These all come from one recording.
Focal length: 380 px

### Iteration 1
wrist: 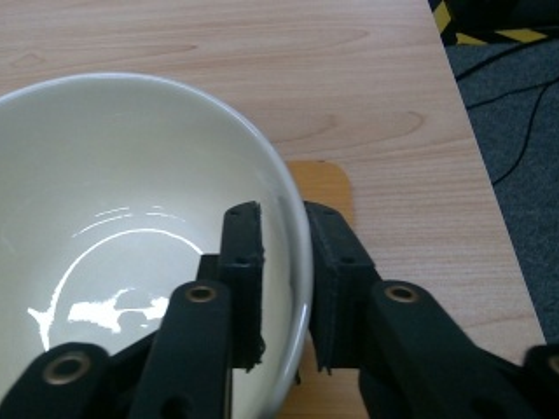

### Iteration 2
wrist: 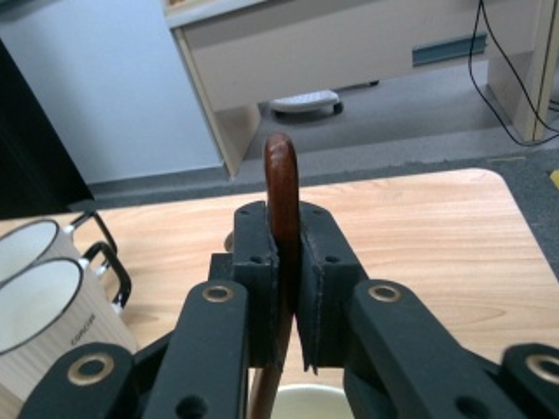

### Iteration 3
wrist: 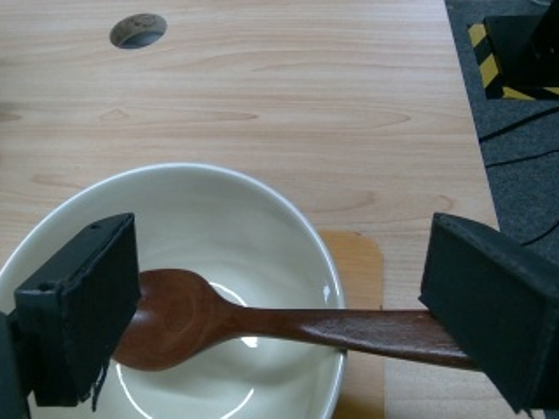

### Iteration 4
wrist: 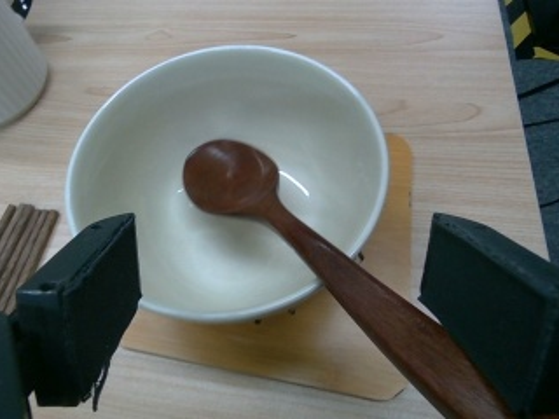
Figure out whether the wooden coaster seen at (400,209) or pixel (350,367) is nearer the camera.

pixel (350,367)

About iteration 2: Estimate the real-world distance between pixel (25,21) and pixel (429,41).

~148.7 centimetres

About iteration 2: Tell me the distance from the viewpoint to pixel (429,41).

~125.4 centimetres

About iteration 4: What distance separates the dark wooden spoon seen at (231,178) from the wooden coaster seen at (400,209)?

~9.0 centimetres

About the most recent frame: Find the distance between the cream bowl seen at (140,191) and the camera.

~17.7 centimetres

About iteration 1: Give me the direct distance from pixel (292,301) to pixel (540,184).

~98.1 centimetres

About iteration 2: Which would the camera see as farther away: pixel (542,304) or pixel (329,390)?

pixel (542,304)

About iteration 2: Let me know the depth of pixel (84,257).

~30.1 centimetres

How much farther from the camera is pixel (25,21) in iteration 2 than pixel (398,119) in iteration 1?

120.1 centimetres

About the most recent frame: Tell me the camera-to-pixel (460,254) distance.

~8.4 centimetres

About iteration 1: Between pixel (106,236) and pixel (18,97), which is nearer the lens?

pixel (18,97)

